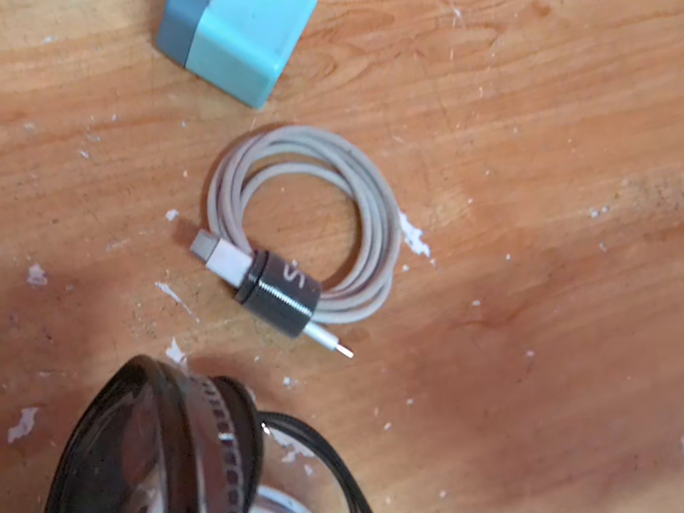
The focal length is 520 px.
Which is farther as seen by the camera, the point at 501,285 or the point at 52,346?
the point at 501,285

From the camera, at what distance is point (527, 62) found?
10.77 inches

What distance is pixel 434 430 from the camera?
0.637 ft

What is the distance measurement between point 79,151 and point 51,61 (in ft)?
0.113

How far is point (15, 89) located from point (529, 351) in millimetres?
207

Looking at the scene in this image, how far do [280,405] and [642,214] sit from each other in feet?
0.606

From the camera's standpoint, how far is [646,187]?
0.919 feet

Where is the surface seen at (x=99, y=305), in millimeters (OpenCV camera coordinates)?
(-76, 14, 153)

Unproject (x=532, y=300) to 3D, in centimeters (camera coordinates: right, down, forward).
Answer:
(6.8, 1.7, 23.1)

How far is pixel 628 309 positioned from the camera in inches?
9.88

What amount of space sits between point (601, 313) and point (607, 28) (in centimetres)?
13.7

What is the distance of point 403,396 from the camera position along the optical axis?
19.3 cm

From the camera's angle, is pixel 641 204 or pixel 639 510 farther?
pixel 641 204

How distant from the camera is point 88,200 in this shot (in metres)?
0.163

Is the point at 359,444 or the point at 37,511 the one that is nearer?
the point at 37,511

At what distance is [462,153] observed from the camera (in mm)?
240

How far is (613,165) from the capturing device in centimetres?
27.6
